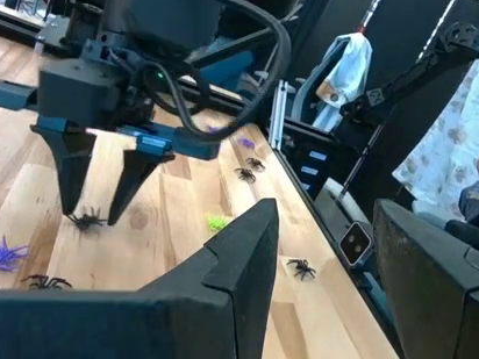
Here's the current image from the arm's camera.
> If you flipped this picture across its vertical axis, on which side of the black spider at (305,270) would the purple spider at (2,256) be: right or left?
Right
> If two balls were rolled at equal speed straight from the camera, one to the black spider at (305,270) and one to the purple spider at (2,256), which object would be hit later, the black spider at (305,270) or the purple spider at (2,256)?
The black spider
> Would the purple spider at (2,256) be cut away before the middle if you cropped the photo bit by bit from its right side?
No
